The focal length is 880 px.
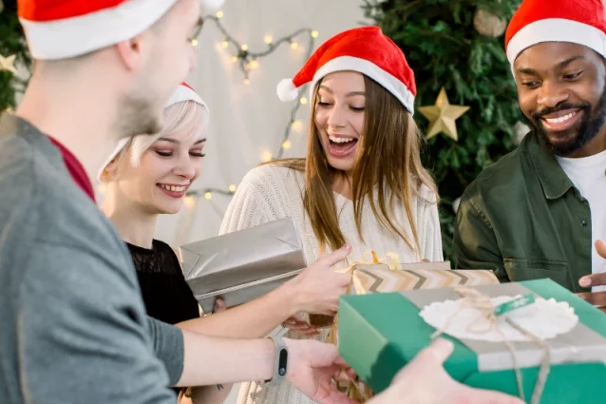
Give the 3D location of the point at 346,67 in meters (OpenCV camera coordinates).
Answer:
(0.13, -0.39, 2.58)

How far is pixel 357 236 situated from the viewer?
93.9 inches

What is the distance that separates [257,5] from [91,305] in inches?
142

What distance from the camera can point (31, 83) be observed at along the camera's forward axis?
1.26 meters

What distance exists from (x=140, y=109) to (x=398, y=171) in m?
1.36

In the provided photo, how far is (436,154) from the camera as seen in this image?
3467 millimetres

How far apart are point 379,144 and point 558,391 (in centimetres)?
131

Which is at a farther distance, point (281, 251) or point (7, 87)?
point (7, 87)

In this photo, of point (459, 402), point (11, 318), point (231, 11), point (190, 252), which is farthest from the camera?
point (231, 11)

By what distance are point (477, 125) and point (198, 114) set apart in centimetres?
142

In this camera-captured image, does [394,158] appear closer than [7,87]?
Yes

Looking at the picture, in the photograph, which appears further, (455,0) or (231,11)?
(231,11)

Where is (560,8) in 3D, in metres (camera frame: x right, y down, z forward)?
(0.63, -0.47, 2.18)

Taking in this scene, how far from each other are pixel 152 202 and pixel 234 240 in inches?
12.4

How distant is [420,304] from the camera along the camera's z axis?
4.77 ft

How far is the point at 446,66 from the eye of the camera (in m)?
3.32

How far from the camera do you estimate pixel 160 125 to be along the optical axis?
4.27ft

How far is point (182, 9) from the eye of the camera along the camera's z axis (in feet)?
4.23

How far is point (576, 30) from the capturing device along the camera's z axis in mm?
2157

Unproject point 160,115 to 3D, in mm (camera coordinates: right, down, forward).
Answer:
(-208, -125, 1279)

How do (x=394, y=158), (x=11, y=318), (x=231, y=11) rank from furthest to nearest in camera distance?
(x=231, y=11)
(x=394, y=158)
(x=11, y=318)

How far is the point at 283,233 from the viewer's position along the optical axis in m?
2.02

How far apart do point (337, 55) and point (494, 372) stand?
1.53m
